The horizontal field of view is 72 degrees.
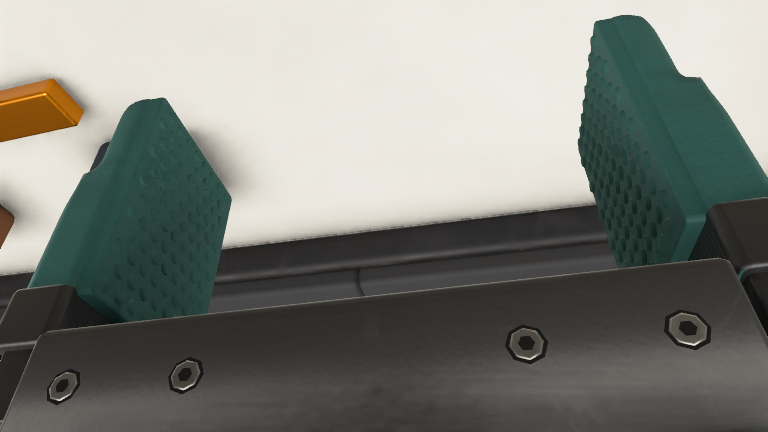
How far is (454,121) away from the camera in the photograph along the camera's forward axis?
16.62 inches

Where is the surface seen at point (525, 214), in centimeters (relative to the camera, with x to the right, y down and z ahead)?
(13.8, -0.1, 51.3)

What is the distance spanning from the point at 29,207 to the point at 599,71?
0.558 metres

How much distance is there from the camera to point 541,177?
1.567ft

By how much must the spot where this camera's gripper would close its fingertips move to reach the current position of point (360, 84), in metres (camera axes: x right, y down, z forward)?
(-0.017, -0.075, 0.263)

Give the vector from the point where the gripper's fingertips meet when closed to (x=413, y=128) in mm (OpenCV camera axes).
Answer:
(24, -48, 299)

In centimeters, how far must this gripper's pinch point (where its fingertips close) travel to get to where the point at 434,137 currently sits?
31.3

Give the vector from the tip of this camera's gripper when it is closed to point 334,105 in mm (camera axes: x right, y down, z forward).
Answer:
(-38, -63, 279)

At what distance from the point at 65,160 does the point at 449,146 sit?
1.088ft

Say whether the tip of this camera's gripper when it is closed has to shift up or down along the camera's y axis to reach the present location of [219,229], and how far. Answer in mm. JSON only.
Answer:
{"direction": "down", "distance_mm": 26}

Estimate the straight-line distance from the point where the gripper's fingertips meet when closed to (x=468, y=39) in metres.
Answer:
0.259

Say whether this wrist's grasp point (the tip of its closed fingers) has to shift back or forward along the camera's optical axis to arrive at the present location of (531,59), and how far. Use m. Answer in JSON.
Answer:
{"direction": "forward", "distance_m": 0.245}

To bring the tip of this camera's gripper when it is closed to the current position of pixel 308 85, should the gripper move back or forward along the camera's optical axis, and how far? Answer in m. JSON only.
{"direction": "forward", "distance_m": 0.263}

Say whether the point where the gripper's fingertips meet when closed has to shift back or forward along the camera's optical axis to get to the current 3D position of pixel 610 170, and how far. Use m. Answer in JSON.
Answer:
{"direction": "back", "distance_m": 0.022}

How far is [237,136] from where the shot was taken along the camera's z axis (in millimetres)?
434

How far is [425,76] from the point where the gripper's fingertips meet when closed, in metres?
0.271

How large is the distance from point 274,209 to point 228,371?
45.5 cm

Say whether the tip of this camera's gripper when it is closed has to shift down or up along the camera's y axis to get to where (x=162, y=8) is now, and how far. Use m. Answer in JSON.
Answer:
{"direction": "up", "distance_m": 0.112}

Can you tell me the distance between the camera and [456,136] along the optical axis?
436mm

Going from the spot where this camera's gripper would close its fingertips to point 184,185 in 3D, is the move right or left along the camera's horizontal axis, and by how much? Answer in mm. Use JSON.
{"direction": "left", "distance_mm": 47}
